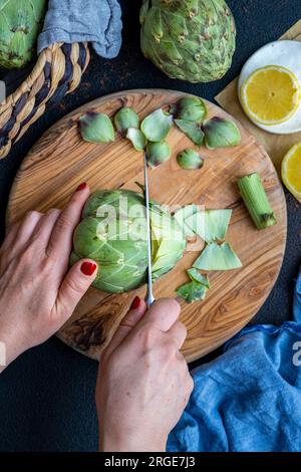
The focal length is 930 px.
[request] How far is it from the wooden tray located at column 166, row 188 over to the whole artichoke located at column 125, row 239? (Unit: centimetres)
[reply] 11.5 cm.
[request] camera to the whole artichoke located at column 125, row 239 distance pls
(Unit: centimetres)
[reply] 93.5 cm.
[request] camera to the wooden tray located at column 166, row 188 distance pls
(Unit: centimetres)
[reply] 102.6 cm.
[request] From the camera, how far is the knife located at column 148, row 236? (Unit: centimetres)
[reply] 94.2 cm.
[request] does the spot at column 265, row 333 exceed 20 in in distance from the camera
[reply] Yes.
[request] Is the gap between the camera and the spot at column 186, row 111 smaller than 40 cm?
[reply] No.
